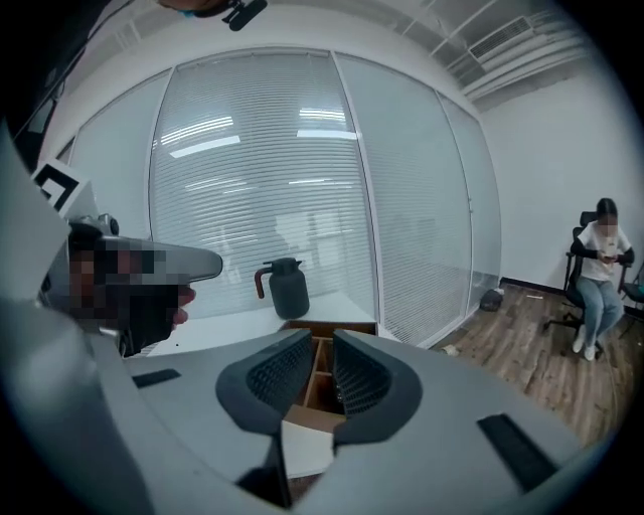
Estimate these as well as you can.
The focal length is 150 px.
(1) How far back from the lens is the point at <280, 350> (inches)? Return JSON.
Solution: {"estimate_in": 3.0}
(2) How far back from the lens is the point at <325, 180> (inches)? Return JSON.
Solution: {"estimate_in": 25.7}
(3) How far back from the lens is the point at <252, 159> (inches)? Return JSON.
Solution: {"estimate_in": 22.2}
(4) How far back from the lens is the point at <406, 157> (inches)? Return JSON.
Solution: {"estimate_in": 29.1}
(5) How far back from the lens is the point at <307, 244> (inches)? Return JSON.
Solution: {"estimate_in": 26.2}
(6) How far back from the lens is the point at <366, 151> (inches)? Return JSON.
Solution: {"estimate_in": 26.7}
